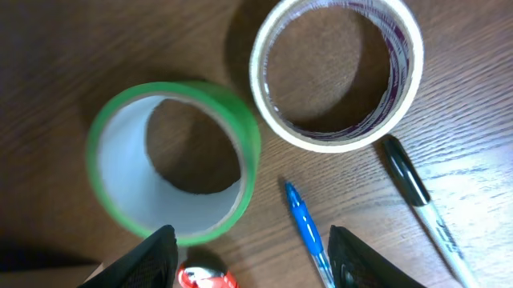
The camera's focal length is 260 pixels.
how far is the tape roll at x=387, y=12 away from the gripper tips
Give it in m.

0.127 meters

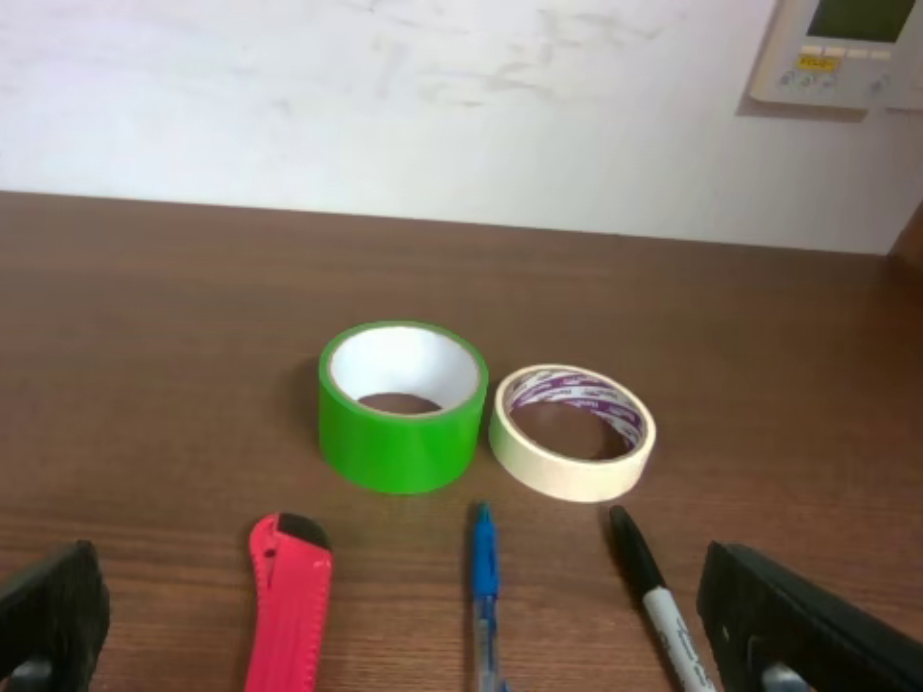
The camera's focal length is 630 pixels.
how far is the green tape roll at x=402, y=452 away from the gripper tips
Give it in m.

0.212 meters

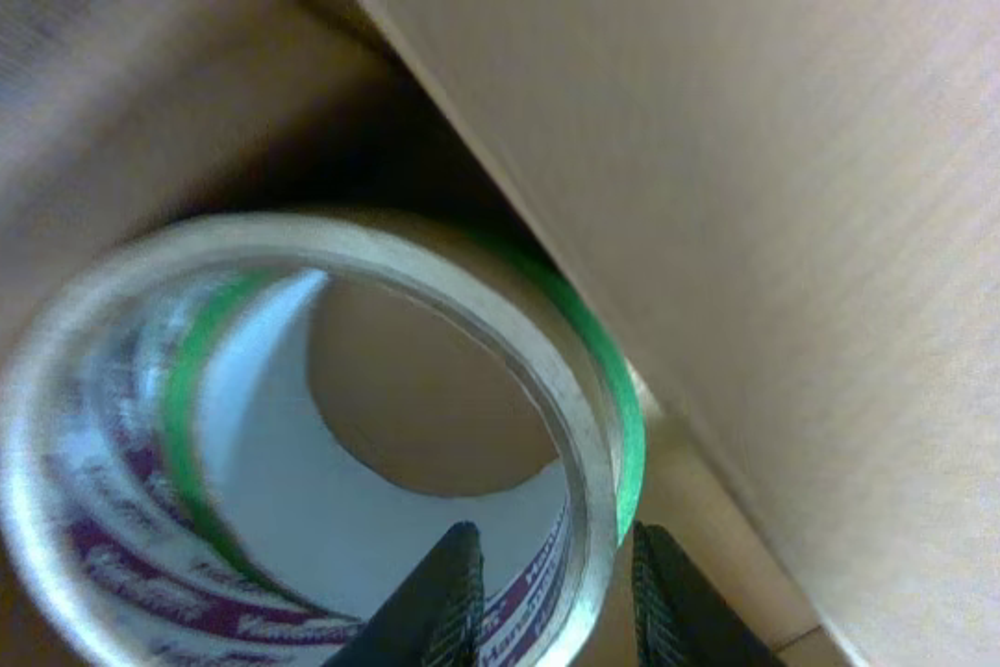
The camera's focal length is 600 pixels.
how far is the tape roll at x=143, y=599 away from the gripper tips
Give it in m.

0.079 meters

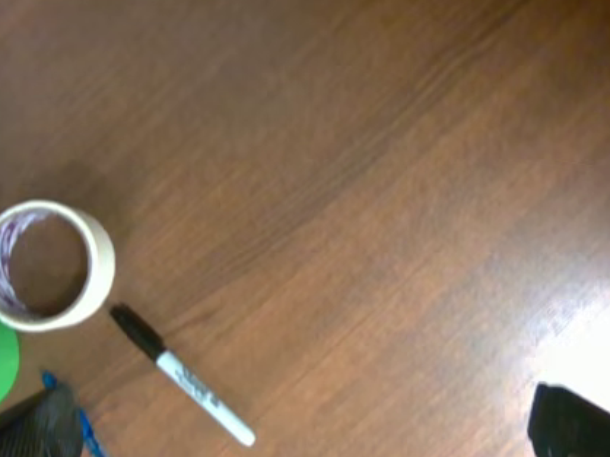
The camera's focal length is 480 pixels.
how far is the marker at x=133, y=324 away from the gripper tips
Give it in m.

0.275 meters

